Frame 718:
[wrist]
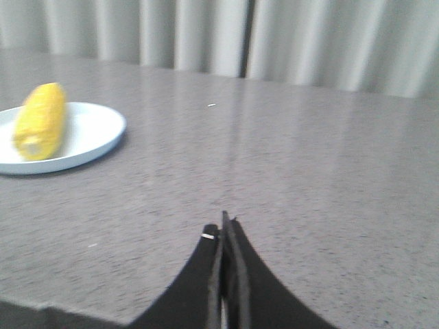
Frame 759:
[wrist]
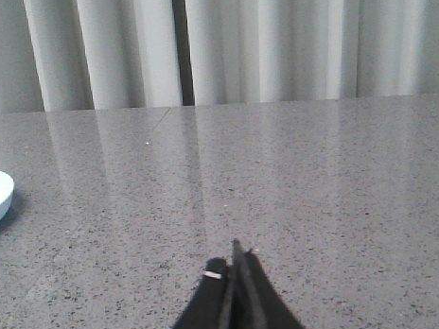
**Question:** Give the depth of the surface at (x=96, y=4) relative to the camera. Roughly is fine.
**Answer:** around 0.75 m

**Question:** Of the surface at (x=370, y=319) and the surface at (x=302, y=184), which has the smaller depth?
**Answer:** the surface at (x=370, y=319)

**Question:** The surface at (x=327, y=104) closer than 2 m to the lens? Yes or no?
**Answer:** yes

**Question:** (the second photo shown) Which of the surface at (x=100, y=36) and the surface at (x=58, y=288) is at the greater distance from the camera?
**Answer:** the surface at (x=100, y=36)

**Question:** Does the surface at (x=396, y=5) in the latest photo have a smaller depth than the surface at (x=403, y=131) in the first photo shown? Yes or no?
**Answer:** no

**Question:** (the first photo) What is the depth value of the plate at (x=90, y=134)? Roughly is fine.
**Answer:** around 0.46 m

